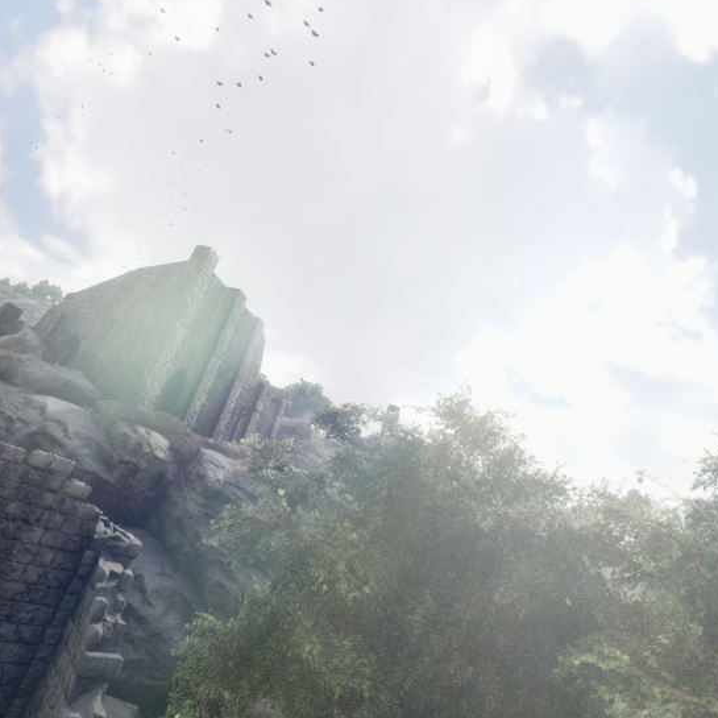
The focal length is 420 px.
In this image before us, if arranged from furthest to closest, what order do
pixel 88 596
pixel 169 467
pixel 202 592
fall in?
pixel 169 467 > pixel 202 592 > pixel 88 596

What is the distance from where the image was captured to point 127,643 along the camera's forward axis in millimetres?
14375

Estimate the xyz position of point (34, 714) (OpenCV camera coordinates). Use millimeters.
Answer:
(-7113, 7770, 9173)

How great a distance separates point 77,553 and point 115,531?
4.43 feet

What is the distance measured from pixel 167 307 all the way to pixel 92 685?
72.9 feet

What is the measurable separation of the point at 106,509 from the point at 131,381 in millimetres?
9010

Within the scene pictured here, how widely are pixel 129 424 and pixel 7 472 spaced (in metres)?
9.91

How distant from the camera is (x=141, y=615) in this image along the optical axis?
14838 mm

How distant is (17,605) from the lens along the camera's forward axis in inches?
403

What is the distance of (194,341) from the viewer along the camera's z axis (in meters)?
29.1

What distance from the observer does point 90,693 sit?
334 inches

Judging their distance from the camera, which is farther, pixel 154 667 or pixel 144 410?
pixel 144 410

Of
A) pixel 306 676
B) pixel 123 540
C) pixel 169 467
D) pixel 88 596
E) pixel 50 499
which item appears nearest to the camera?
pixel 306 676

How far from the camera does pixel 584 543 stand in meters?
6.82

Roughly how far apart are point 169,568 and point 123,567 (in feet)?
20.5

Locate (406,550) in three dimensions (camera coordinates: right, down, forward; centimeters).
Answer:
(100, 414, 946)

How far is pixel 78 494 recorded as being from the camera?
37.1 ft

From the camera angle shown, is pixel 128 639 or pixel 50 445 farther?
pixel 50 445

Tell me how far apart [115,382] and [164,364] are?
10.1ft

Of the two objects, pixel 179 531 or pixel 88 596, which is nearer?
pixel 88 596

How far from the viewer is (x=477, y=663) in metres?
8.11

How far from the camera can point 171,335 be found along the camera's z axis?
26275 millimetres

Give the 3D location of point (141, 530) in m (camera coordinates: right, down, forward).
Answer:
(-9.49, 7.42, 18.13)
